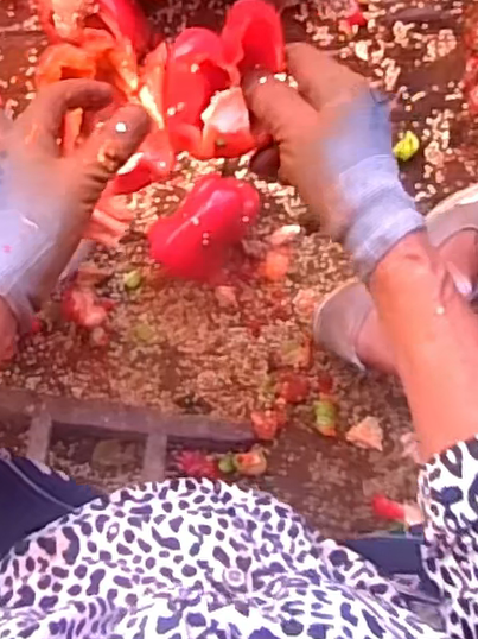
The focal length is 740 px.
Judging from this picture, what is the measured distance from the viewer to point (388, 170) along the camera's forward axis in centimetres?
42.1

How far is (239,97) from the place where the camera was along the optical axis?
1.422 ft

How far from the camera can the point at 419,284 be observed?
0.415 meters

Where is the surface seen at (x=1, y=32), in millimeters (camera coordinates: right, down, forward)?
(-208, -253, 604)

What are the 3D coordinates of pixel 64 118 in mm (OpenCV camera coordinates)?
(-102, -118, 413)

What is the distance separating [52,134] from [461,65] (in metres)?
0.446

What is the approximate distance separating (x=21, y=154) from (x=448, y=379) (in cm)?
25.5

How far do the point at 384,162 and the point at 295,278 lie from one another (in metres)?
0.315

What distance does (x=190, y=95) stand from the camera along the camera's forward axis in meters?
0.417

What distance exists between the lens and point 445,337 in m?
0.414

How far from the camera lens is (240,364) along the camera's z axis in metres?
0.741

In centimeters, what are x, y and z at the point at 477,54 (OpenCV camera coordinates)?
(21.8, -24.9, 69.9)

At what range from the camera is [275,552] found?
0.461m

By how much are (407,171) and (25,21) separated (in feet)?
1.237

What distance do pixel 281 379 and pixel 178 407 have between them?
104 mm

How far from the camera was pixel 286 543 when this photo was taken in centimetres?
47.7

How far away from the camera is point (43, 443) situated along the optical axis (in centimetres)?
67.6
